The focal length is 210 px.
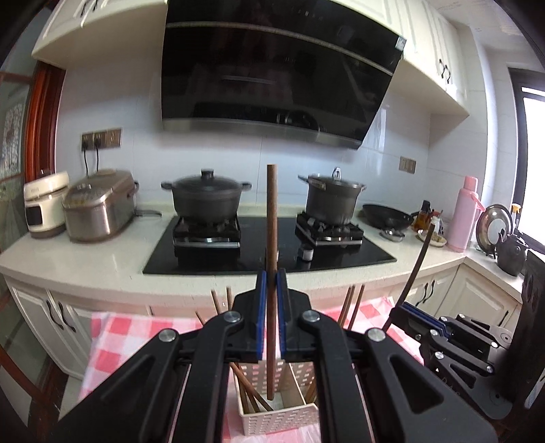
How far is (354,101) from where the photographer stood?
0.733 meters

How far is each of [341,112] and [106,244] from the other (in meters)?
1.037

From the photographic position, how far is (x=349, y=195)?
0.695 m

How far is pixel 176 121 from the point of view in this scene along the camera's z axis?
702 millimetres

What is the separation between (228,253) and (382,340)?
1.861 ft

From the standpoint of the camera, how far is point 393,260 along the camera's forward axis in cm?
64.0

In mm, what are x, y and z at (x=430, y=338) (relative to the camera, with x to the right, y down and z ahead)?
(117, 84, 104)

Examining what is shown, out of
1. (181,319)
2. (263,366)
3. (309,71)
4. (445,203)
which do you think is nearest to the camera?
(263,366)

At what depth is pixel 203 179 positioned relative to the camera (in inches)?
24.68

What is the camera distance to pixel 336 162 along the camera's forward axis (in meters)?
1.037

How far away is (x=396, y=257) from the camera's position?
0.681 meters

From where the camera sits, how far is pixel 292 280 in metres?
0.512

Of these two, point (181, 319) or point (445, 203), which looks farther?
point (445, 203)

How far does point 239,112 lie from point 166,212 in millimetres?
545

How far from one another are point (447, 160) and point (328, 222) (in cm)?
111.3

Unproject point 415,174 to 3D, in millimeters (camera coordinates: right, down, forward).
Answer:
(1010, -348, 1195)

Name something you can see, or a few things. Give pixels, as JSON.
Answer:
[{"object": "white slotted basket", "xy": [279, 421]}]

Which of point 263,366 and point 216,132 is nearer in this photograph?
point 263,366
